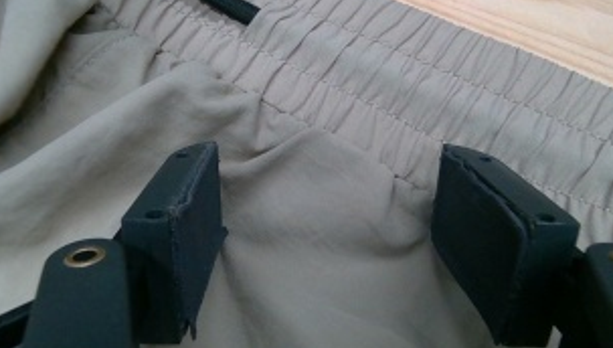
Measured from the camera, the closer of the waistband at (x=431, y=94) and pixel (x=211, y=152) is pixel (x=211, y=152).
